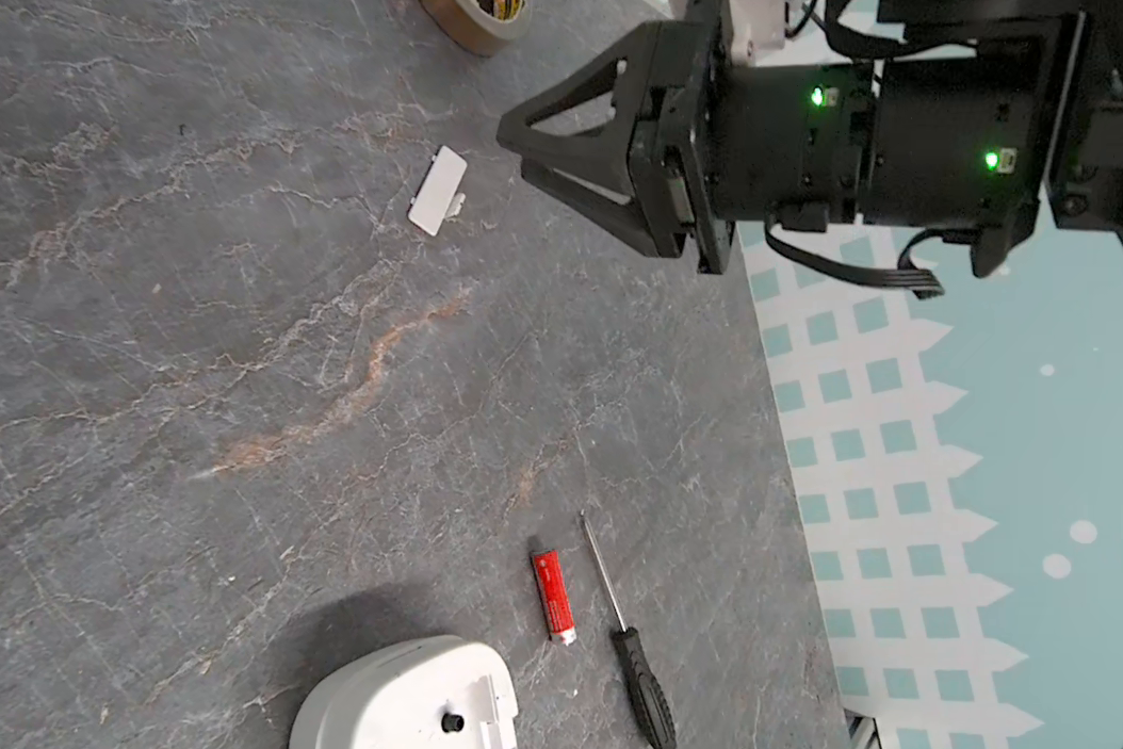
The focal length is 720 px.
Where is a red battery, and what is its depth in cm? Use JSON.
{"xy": [546, 558], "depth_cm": 38.4}
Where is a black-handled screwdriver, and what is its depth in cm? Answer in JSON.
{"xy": [646, 691], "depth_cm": 42.8}
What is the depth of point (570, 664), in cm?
40.1
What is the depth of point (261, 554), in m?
0.271
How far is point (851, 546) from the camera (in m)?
0.766
